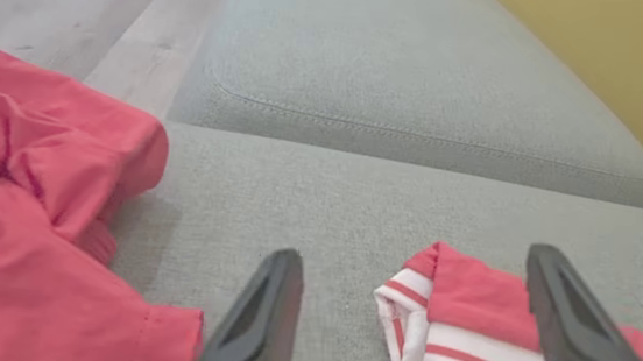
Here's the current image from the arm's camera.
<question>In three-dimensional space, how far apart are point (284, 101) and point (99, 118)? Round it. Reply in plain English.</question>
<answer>Somewhere around 27 centimetres.</answer>
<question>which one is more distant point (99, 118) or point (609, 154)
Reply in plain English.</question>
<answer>Point (609, 154) is further.</answer>
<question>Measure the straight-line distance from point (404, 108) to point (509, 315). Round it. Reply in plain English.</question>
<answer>Estimated: 39 centimetres.</answer>
